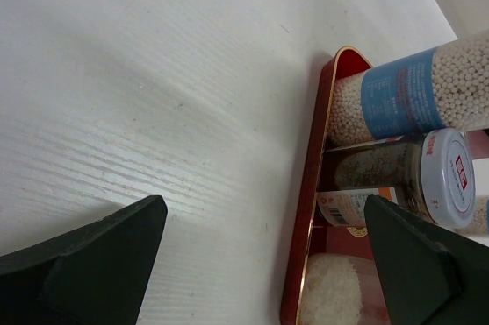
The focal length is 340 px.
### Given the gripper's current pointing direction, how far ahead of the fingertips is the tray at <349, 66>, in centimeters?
About 17.4 centimeters.

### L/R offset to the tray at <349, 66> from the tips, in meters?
Something like 0.070 meters right.

